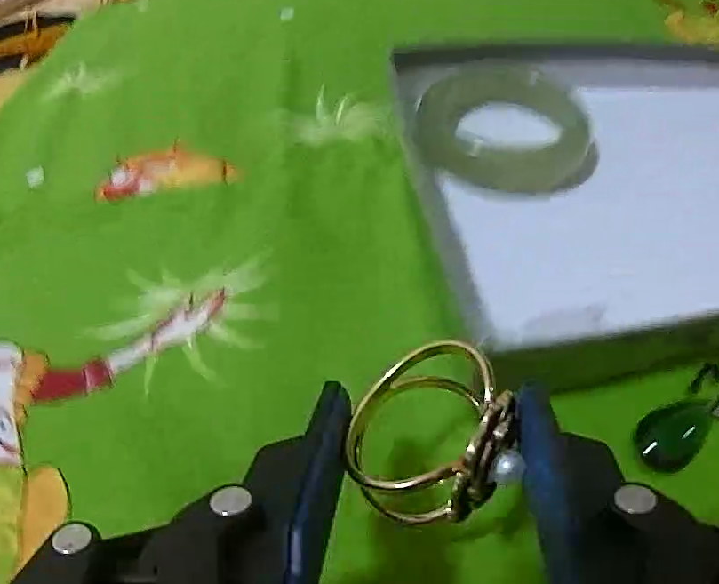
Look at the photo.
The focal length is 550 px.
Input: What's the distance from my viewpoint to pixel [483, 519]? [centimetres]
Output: 14.0 centimetres
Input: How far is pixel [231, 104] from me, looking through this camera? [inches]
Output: 10.8 inches
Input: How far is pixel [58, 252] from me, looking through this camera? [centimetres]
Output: 21.4 centimetres
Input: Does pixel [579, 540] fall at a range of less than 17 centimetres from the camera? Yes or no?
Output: yes
